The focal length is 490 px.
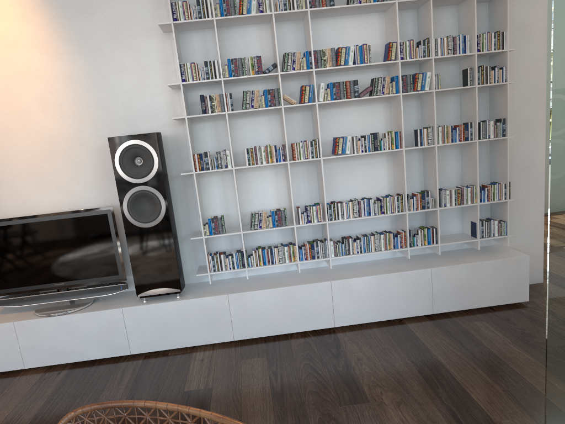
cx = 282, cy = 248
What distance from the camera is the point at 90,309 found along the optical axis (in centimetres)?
299

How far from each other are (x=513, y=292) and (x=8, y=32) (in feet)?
11.5

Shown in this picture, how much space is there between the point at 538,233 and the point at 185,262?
97.7 inches

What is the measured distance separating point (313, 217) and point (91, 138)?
4.86 ft

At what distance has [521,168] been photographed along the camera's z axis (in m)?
3.34

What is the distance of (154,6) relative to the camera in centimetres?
292

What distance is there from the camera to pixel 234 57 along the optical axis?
302cm

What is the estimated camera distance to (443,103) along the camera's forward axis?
10.5 feet

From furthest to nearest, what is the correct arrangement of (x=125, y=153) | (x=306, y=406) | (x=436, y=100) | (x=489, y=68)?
(x=436, y=100), (x=489, y=68), (x=125, y=153), (x=306, y=406)

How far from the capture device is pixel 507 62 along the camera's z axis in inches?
116

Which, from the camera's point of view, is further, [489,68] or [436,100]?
[436,100]

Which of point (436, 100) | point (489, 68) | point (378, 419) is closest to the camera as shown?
point (378, 419)

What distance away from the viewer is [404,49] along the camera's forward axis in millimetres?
2908

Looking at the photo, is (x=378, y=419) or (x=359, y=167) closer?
(x=378, y=419)

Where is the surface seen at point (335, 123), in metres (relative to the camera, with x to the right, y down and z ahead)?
(0.35, -0.81, 3.16)

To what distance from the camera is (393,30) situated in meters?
2.92

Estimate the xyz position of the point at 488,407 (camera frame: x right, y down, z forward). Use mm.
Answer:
(892, 689, 2117)

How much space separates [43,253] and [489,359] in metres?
2.64

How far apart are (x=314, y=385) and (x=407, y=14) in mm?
2319

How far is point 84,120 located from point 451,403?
262cm

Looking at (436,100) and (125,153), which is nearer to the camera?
(125,153)

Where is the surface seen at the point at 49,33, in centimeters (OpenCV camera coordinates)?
(-139, -128, 291)

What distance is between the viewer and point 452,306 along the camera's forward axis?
3.13 metres
